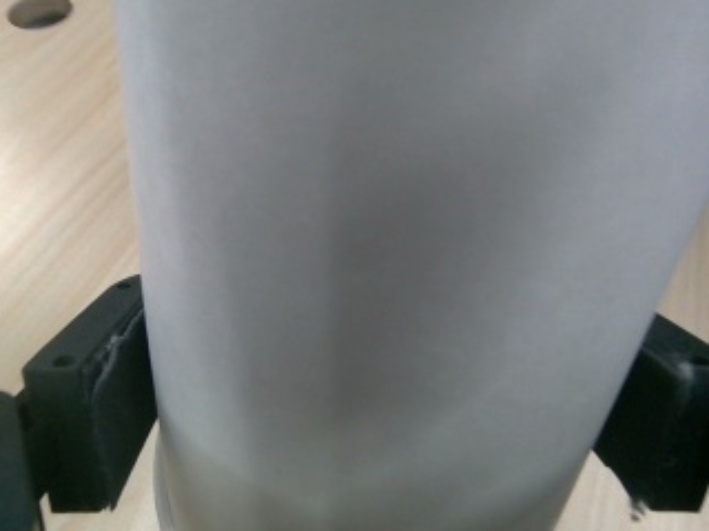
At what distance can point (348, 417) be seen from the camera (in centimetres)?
5.7

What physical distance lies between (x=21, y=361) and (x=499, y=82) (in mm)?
258

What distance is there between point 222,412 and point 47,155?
30.0 cm

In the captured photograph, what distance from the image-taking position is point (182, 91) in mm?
45

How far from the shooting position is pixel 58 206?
0.879 feet

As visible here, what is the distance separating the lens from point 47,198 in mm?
270

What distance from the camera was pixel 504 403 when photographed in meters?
0.059

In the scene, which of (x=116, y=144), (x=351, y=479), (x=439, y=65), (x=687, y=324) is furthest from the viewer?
(x=116, y=144)

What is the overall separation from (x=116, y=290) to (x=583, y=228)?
0.071 metres

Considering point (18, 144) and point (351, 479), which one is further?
point (18, 144)

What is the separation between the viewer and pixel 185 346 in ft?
0.197

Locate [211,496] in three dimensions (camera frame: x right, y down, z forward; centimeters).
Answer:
(-2.1, 3.5, 7.0)

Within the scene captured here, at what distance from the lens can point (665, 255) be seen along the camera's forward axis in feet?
0.187

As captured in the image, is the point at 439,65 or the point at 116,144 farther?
the point at 116,144

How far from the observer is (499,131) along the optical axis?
0.043 metres

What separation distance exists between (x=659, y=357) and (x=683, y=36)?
4.4 centimetres

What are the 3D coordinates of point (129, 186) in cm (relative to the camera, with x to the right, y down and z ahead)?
(-13.7, -4.8, 28.1)
